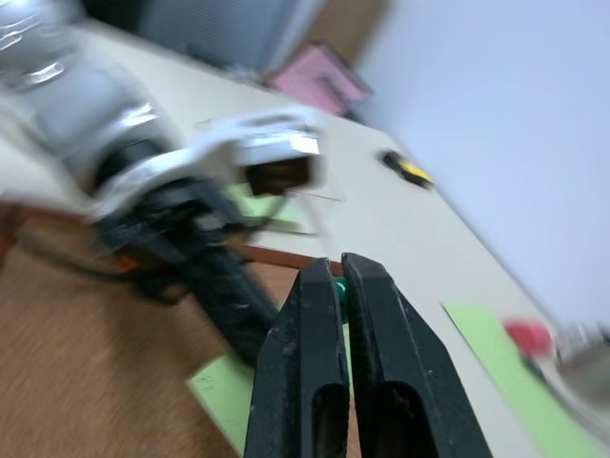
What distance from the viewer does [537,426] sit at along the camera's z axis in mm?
385

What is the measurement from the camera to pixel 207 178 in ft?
0.560

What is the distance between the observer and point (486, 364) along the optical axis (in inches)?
16.46

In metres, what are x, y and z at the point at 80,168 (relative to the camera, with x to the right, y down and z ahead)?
(-0.116, -0.034, 0.196)

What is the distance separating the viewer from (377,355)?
0.063m

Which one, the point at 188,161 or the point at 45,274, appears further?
the point at 45,274

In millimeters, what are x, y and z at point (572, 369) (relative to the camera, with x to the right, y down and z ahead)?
(350, 176, 484)

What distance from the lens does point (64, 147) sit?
0.636ft

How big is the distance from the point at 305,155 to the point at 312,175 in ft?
0.059

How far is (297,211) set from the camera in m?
0.444

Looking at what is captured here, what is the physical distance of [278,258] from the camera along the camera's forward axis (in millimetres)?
336

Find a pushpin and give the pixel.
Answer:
(340, 288)

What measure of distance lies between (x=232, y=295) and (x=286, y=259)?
16.9 cm

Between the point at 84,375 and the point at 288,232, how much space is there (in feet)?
0.805

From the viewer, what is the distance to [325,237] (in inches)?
17.20

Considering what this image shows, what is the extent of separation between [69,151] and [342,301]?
17.9 cm

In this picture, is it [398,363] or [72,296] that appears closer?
[398,363]

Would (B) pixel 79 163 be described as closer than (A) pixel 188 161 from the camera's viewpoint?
No
